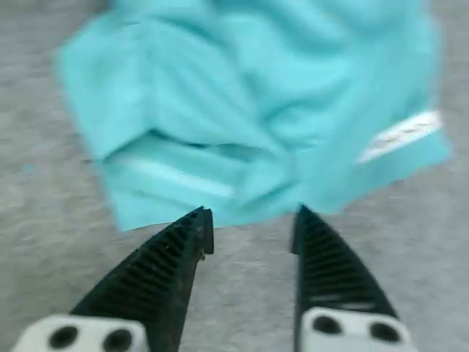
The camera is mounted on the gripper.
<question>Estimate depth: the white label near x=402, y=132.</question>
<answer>Looks like 8.3 inches.</answer>
